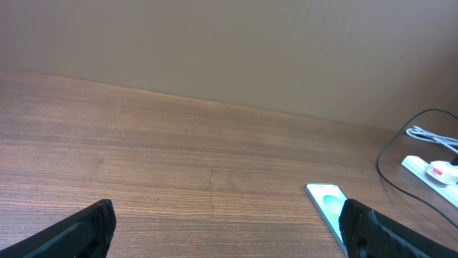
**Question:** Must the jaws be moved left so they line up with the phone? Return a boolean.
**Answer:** false

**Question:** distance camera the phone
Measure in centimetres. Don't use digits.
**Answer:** thirty-nine centimetres

